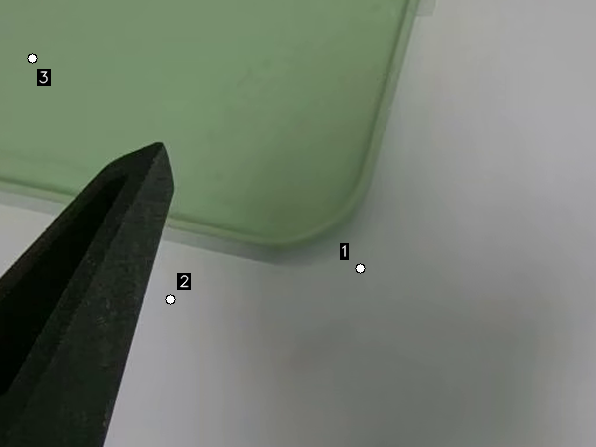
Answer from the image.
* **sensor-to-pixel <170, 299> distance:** 11.5 inches
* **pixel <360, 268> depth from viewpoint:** 10.9 inches
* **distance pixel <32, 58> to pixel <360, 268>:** 6.9 inches
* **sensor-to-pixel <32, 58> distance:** 13.5 inches
